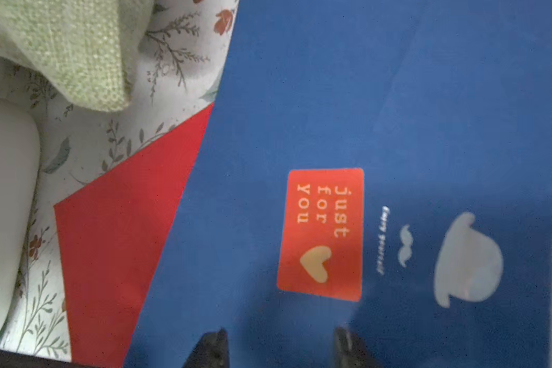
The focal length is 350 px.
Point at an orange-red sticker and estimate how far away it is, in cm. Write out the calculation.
Position in the image: (322, 225)
Opposite edges: (283, 233), (362, 234)
Apparent span = √((362 - 283)² + (234 - 233)²) = 79 px
Real span ≈ 2.6 cm
Depth = focal length · real span / apparent span = 350 · 2.6 / 79 = 11.5 cm
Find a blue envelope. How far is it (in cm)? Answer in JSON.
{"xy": [392, 70], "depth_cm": 11.2}
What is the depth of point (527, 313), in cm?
8.2
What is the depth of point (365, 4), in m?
0.122
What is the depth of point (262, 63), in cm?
14.0
